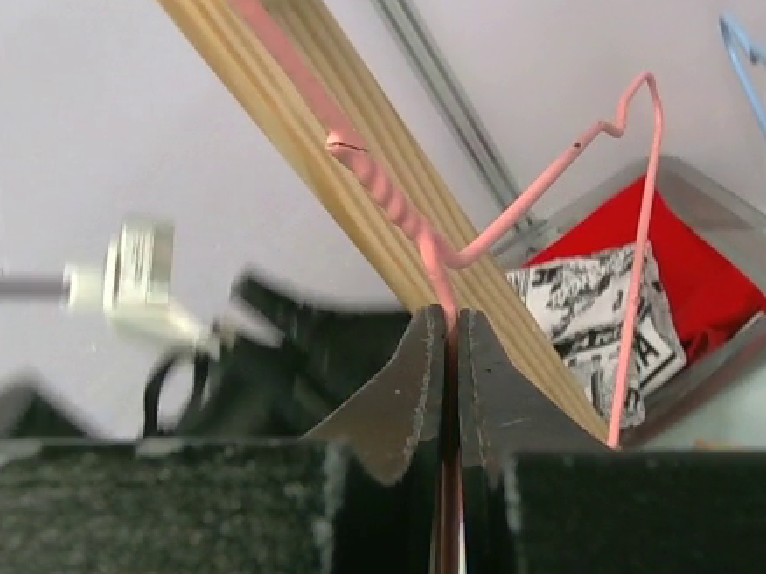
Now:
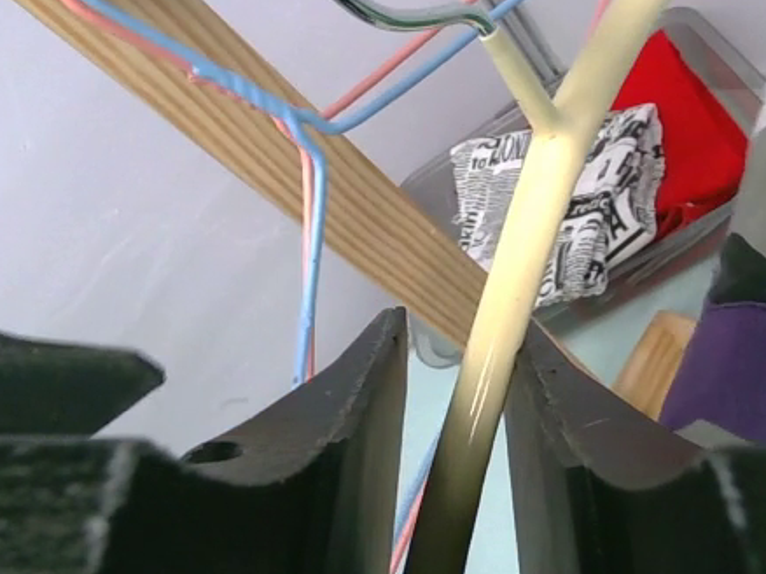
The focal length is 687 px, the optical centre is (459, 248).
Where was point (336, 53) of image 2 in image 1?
hidden
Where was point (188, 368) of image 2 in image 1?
hidden
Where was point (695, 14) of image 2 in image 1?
[679, 162]
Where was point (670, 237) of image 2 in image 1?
[699, 362]
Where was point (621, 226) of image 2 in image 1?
[652, 353]
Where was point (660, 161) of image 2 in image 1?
[662, 295]
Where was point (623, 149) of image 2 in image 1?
[633, 282]
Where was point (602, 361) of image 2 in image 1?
hidden
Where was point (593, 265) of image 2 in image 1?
[630, 392]
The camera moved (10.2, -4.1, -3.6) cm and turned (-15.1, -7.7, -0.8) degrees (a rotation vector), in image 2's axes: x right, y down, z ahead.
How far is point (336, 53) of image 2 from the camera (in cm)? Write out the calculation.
In image 1: hidden, so can't triangulate
Depth by eye ≈ 77.6 cm
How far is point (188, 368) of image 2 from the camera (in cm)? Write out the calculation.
In image 1: hidden, so can't triangulate
Depth by eye ≈ 74.0 cm
